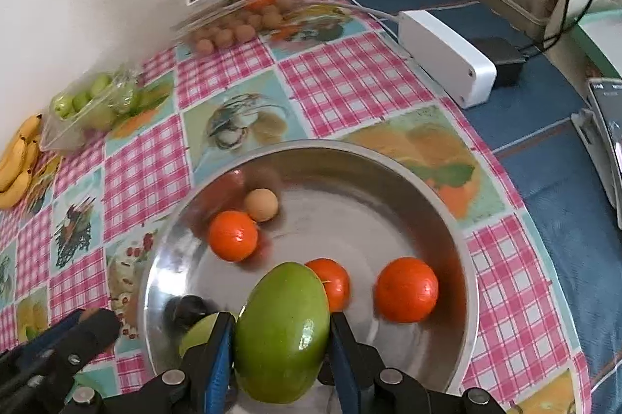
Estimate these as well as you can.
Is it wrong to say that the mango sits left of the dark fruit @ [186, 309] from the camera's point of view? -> Yes
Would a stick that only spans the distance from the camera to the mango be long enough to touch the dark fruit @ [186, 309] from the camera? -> No
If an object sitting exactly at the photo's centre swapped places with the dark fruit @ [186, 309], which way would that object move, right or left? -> Left
